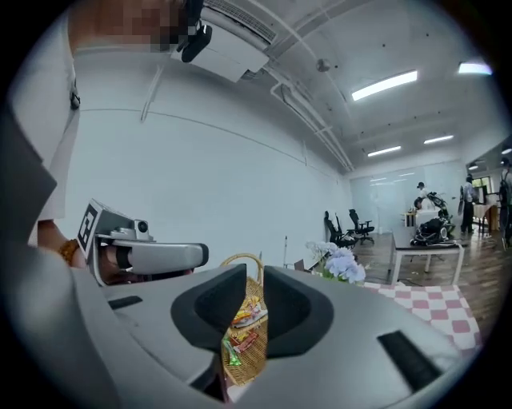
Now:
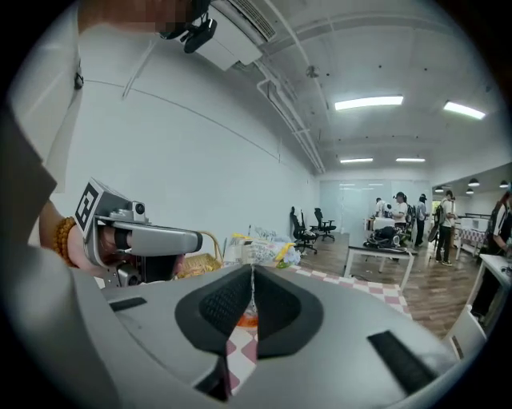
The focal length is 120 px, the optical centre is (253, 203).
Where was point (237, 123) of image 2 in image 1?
[258, 132]
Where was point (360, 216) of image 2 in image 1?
[397, 211]
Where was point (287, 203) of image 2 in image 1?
[319, 208]
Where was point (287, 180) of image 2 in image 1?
[317, 184]
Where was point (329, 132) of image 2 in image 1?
[350, 126]
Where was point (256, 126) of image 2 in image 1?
[277, 133]
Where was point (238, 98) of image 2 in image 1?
[254, 108]
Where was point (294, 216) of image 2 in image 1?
[329, 221]
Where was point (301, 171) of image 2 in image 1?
[329, 172]
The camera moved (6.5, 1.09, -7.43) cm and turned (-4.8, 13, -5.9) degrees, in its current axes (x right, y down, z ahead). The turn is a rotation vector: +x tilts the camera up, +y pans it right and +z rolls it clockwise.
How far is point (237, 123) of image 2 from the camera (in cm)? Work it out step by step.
Same point in image 1: (258, 132)
Lens distortion: too large to triangulate
Depth by eye ≈ 147.3 cm
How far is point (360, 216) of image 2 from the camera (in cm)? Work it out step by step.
Same point in image 1: (397, 211)
Lens distortion: too large to triangulate
Depth by eye ≈ 355.3 cm
